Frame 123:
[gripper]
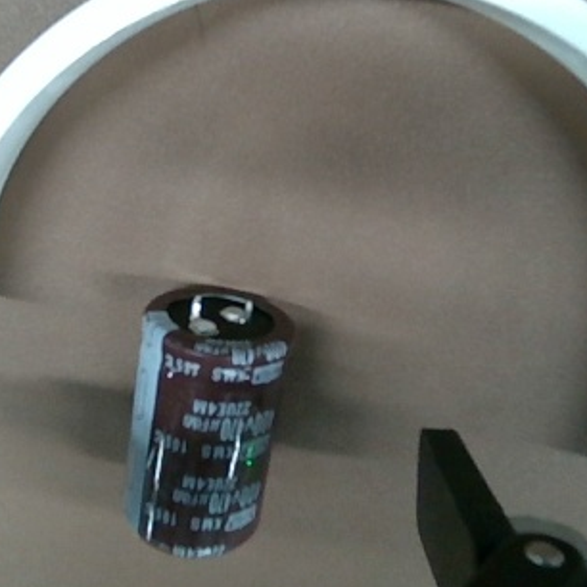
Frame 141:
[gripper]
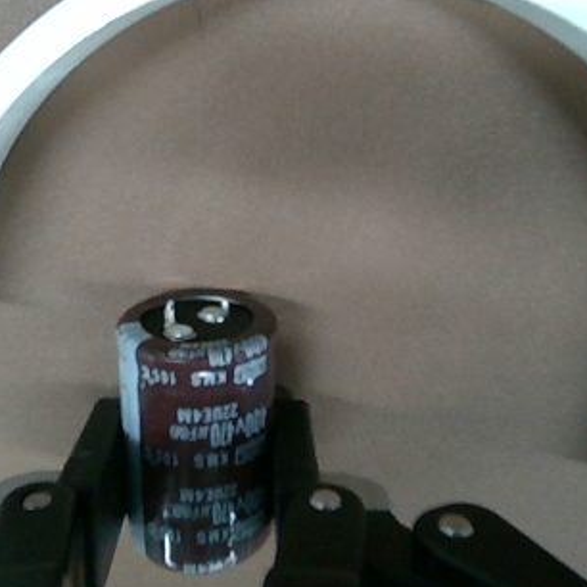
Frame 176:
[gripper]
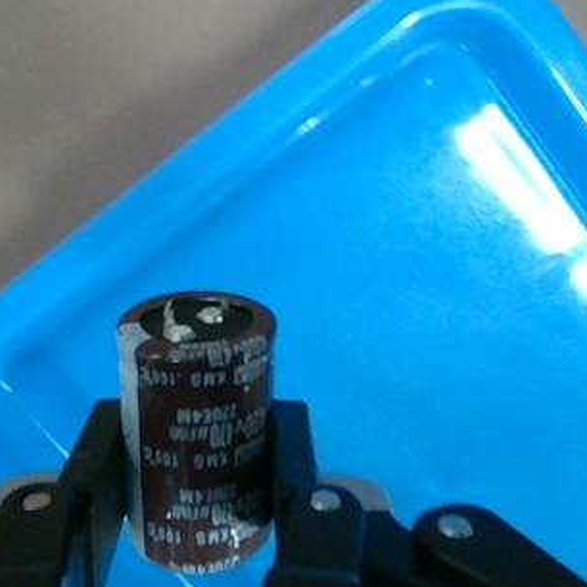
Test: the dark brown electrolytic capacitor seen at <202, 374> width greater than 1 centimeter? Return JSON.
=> {"answer": true}
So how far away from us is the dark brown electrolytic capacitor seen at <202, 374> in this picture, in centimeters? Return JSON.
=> {"answer_cm": 12.8}
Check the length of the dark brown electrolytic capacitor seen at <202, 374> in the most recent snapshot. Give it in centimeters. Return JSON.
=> {"answer_cm": 5.2}
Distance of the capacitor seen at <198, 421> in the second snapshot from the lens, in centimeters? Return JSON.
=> {"answer_cm": 13.1}
